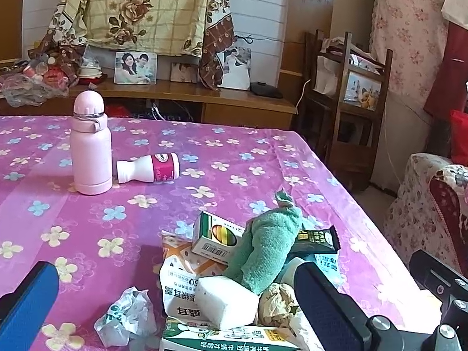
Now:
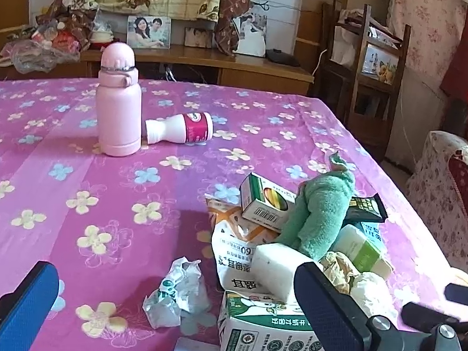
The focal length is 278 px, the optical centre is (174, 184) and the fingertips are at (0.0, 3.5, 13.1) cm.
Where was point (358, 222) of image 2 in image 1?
[310, 254]
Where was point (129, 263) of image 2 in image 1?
[91, 291]
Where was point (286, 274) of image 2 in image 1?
[219, 304]
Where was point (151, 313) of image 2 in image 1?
[102, 333]
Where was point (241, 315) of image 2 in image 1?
[172, 338]
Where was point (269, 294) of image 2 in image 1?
[207, 321]
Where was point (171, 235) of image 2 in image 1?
[130, 267]
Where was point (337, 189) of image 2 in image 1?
[280, 224]
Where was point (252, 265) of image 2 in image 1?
[195, 295]
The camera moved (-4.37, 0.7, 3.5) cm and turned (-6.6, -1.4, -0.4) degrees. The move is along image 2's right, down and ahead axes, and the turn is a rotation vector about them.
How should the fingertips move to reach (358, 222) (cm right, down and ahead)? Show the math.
In image 1: (310, 254)
Lens distortion: too large to triangulate
Depth by eye: about 27.6 cm
Right of the camera: about 21.9 cm
Down from the camera: about 4.5 cm
Offset = (right, down, depth) - fingertips = (21.9, 4.5, 27.6) - (0.0, 3.5, 13.1) = (21.9, 1.0, 14.5) cm
Would closing now pinch that exact spot? no
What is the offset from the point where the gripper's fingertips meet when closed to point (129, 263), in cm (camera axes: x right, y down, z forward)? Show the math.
In image 1: (91, 291)
Lens distortion: too large to triangulate
Depth by eye: about 26.7 cm
Right of the camera: about -4.4 cm
Down from the camera: about 7.9 cm
Offset = (right, down, depth) - fingertips = (-4.4, 7.9, 26.7) - (0.0, 3.5, 13.1) = (-4.4, 4.4, 13.6) cm
Would closing now pinch that exact spot? no
